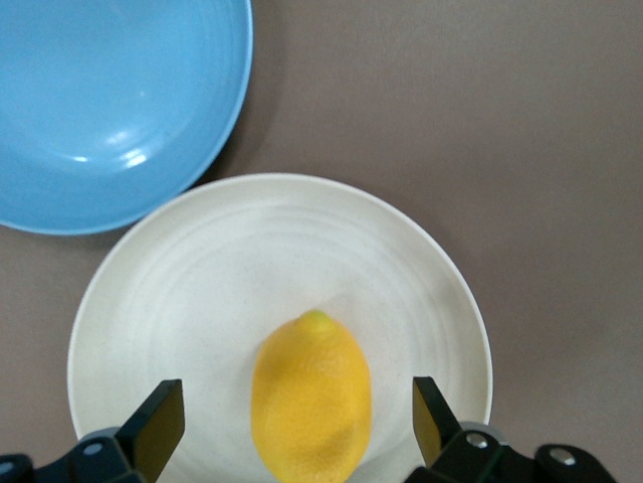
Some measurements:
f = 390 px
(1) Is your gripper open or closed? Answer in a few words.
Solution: It is open.
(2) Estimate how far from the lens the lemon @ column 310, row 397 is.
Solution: around 7.4 in
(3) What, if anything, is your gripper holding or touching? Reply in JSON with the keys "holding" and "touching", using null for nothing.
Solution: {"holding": null, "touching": null}
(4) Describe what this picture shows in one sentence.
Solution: A yellow lemon sits on a white plate between your gripper's two dark fingers, with part of a blue dish at the upper left on a plain brownish-grey surface.
